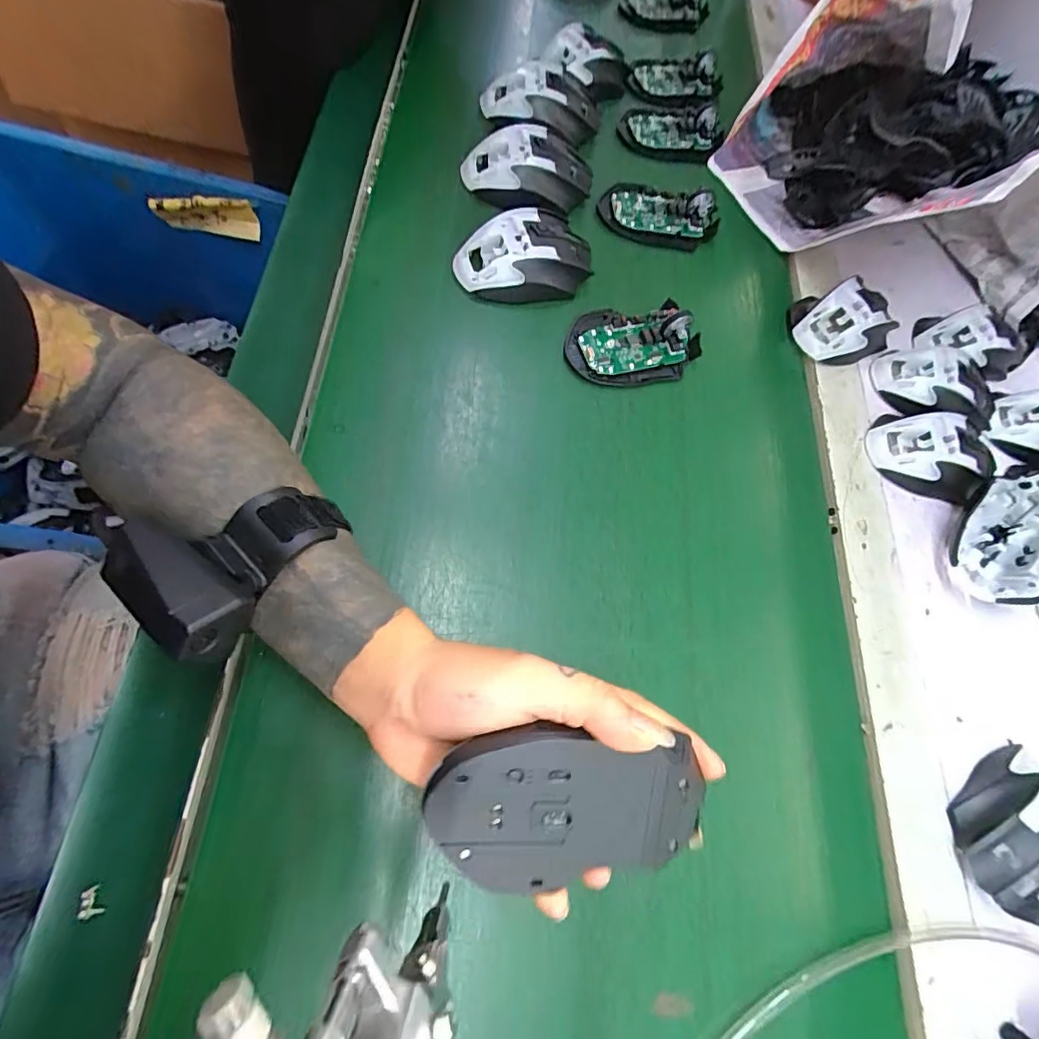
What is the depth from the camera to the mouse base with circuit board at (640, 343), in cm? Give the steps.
Edges: (563, 354), (699, 334)
True size across the view ≈ 11.3 cm
Apparent size = √((699 − 563)² + (354 − 334)²) = 137 px
Focal length ≈ 530 px
Depth = focal length × true size ÷ apparent size = 530 × 11.3 ÷ 137 = 43.7 cm
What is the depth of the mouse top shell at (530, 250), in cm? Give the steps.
Edges: (452, 260), (591, 260)
True size across the view ≈ 11.4 cm
Apparent size = 591 − 452 = 139 px
Depth = focal length × true size ÷ apparent size = 530 × 11.4 ÷ 139 = 43.5 cm
